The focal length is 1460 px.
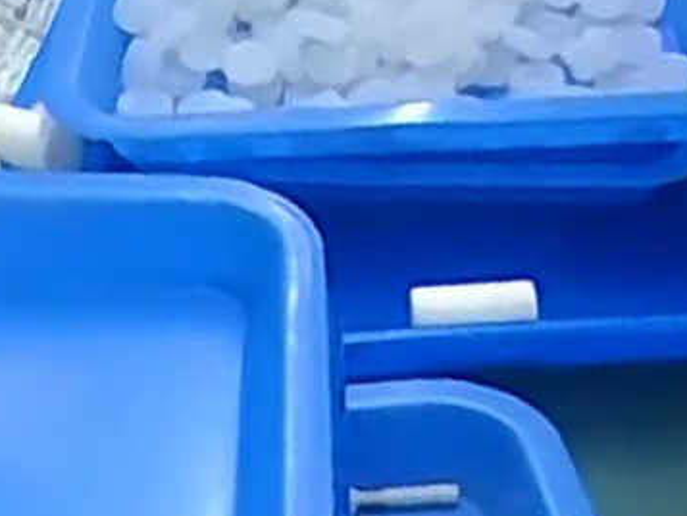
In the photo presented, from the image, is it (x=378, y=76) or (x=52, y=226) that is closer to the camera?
(x=52, y=226)

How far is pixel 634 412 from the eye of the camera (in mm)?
460

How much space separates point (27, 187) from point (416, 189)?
156 mm

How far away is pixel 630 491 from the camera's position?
0.45m

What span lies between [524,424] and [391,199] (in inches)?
5.21

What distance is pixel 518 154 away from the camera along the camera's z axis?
511mm

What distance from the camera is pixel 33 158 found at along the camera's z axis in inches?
20.28

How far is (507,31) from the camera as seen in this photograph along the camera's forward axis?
0.55m

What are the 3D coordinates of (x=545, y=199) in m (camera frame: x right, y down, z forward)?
(0.073, -0.021, 0.522)

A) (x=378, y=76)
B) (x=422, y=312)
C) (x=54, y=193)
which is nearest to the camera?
(x=54, y=193)

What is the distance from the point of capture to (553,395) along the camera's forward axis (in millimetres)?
462

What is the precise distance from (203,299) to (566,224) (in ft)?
0.54

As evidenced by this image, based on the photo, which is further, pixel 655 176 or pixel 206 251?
pixel 655 176

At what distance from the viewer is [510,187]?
519mm

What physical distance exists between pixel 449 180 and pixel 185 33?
0.12 meters

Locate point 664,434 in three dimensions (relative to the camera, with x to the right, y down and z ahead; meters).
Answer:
(0.100, 0.055, 0.457)

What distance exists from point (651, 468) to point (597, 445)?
0.02 meters

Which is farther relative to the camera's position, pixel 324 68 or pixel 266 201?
pixel 324 68

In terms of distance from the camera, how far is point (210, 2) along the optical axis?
0.55 m

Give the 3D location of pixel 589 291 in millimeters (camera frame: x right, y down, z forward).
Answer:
(92, 13, 547)

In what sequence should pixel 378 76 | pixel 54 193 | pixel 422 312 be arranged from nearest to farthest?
1. pixel 54 193
2. pixel 422 312
3. pixel 378 76

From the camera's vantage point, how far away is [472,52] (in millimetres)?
545

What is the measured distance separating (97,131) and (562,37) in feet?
0.60
